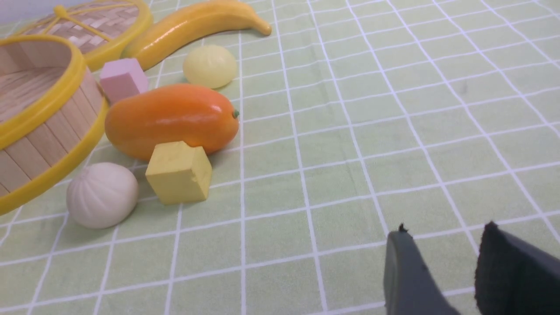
Relative to the camera, pixel x=374, y=80 sits at a depth of 39.2 centimeters.
When pixel x=121, y=22 and pixel x=229, y=227 are compared by distance to the camera, the closer is pixel x=229, y=227.
The segment joining pixel x=173, y=272 and pixel x=173, y=262 has a length of 0.8 centimeters.
The camera is separated from pixel x=113, y=66 by 42.7 centimeters.
The depth of pixel x=411, y=220 is 27.4 centimeters.
